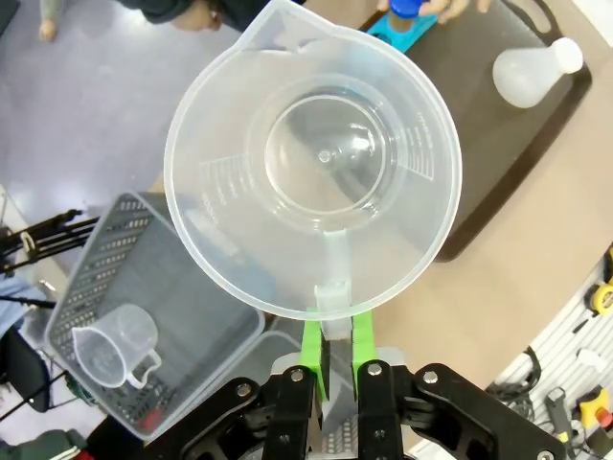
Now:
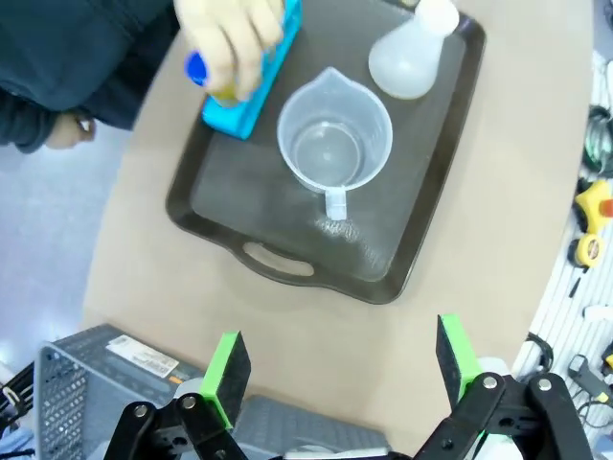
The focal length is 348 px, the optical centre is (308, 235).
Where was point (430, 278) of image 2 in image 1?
[478, 257]
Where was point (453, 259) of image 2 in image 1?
[501, 250]
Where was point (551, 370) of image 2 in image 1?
[532, 390]
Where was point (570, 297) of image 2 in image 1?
[573, 333]
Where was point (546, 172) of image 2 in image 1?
[597, 214]
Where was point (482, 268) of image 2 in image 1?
[520, 268]
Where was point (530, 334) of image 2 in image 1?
[529, 348]
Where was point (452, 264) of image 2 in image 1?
[499, 254]
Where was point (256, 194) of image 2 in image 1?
hidden
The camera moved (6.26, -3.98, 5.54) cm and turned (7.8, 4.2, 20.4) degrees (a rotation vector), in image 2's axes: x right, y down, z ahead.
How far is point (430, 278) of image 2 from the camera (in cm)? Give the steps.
In image 1: (478, 257)
Lens distortion: too large to triangulate
Depth by eye ~ 41.0 cm
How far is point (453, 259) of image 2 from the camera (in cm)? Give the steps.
In image 1: (501, 250)
Lens distortion: too large to triangulate
Depth by eye ~ 40.9 cm
